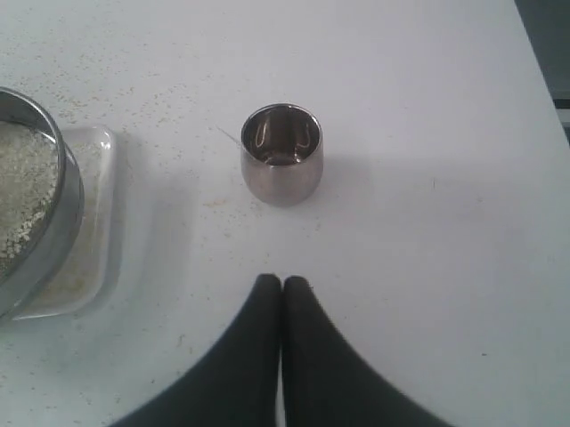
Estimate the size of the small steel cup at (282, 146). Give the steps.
Real size ≈ 9.0 cm
Endpoints: (282, 104), (282, 205)
Size in the image = 205 - 104 = 101 px
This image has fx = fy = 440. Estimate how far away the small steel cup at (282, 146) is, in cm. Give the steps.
Distance from the camera = focal length × real size / size in the image = 440 × 9.0 / 101 = 39.2 cm
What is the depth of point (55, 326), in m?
0.37
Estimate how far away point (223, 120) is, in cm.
47.4
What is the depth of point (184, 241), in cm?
40.1
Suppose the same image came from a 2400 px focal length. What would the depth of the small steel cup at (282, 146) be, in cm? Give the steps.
Distance from the camera = focal length × real size / size in the image = 2400 × 9.0 / 101 = 213.9 cm
